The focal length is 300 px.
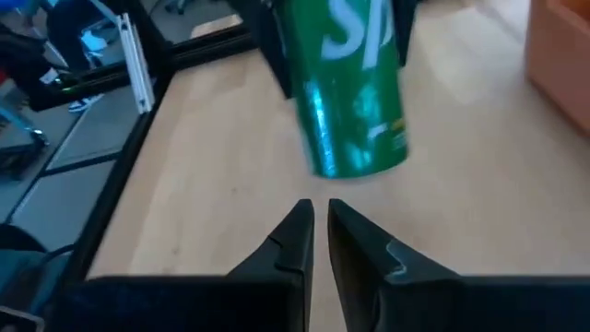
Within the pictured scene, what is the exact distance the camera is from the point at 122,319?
0.120 ft

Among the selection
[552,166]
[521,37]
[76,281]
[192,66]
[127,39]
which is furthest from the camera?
[192,66]

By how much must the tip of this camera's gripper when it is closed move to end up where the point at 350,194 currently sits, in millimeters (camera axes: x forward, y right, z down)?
(151, 38, 6)

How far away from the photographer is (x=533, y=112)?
265mm

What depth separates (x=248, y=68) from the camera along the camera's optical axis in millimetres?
470

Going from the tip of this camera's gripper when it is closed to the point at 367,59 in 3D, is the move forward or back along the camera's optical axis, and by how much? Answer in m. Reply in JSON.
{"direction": "forward", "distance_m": 0.040}

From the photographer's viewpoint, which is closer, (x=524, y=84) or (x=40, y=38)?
(x=524, y=84)

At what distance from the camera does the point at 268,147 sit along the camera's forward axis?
331 millimetres

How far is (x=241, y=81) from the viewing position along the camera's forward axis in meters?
0.448

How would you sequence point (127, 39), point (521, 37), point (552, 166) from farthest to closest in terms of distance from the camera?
point (127, 39) > point (521, 37) > point (552, 166)

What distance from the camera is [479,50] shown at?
34.5cm

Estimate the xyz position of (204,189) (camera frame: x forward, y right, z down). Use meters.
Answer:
(0.314, -0.094, 0.024)

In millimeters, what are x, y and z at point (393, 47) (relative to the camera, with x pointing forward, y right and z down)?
(155, 51, -62)

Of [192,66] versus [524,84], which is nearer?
[524,84]

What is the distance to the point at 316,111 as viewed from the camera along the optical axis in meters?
0.165

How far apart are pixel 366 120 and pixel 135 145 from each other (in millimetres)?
349

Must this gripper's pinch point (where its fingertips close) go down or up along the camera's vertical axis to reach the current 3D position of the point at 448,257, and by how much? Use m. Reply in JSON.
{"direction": "down", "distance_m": 0.044}

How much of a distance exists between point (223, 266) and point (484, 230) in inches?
7.83

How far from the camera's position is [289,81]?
0.175 metres

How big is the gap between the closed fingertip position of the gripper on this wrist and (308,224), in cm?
2.5

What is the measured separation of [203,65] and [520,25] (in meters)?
0.460

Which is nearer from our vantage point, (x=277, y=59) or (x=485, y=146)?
(x=277, y=59)

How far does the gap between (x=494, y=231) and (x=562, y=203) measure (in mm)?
52

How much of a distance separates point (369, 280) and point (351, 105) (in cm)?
10.5

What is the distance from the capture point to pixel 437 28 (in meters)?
0.402

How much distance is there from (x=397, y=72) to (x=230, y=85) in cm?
33.2

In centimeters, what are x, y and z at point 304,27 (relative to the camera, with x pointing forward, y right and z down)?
(14.9, 0.5, -6.9)
